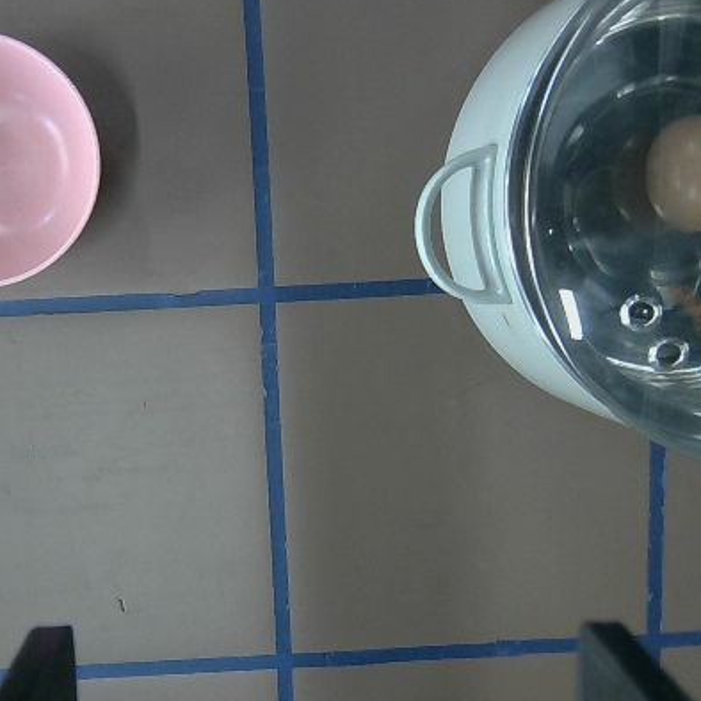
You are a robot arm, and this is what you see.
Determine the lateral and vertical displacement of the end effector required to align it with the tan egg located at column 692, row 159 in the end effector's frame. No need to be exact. right: 0.21 m / up: 0.13 m
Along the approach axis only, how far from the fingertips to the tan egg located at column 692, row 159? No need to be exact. approx. 0.27 m
